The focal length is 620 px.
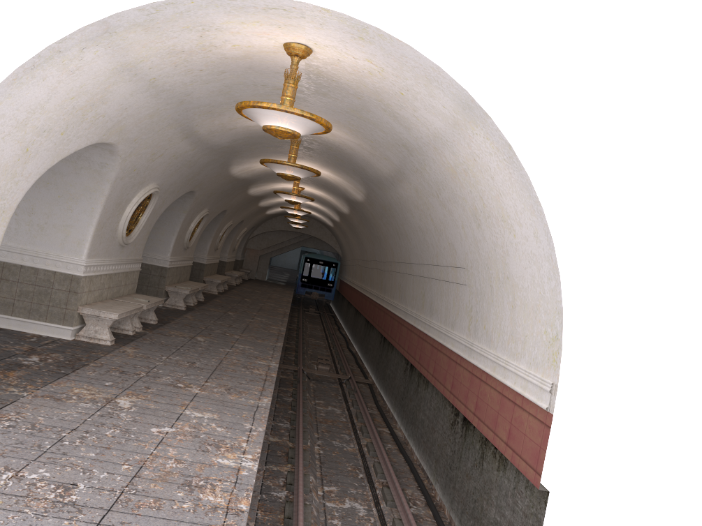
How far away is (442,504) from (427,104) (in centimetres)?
521

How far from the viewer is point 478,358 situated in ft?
25.4

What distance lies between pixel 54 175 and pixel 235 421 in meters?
4.79

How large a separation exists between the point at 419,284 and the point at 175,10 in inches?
303

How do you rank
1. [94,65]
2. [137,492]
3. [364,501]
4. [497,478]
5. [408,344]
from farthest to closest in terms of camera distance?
[408,344]
[364,501]
[497,478]
[94,65]
[137,492]

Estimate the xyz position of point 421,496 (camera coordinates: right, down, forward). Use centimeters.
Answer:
(97, 321, 850)

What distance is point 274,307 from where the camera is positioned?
2085cm

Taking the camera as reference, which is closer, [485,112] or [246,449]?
[485,112]

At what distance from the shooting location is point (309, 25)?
571cm

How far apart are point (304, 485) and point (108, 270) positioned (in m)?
5.18

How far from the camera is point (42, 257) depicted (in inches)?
364

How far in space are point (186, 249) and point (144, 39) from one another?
1189 centimetres

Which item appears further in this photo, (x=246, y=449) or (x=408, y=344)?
(x=408, y=344)

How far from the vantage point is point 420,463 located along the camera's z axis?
9730 mm

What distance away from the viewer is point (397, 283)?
14.7m

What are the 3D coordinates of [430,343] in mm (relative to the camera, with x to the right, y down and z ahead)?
(1351, 1369, 10497)

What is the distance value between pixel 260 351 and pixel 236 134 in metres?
3.97

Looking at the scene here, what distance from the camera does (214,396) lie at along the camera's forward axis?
25.0ft

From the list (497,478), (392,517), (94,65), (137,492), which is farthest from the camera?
(392,517)

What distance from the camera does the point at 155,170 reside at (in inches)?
406

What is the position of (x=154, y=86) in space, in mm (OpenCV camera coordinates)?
(-2233, -2007, 7034)

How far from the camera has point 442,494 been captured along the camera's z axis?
8.52 metres

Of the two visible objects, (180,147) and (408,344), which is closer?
(180,147)
